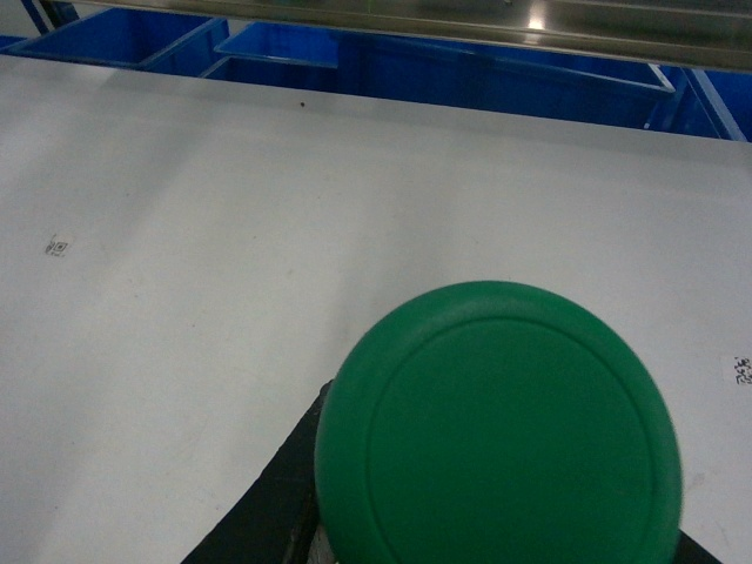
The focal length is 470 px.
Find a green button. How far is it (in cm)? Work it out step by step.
Location: (499, 429)
Endpoints: (319, 422), (671, 422)
Span in pixels = 671 - 319 = 352 px
Real span: about 4.8 cm
Distance from the camera = focal length * real span / span in pixels = 470 * 4.8 / 352 = 6.4 cm
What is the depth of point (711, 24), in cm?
33.5
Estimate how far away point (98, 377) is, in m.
0.28
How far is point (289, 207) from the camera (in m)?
0.37
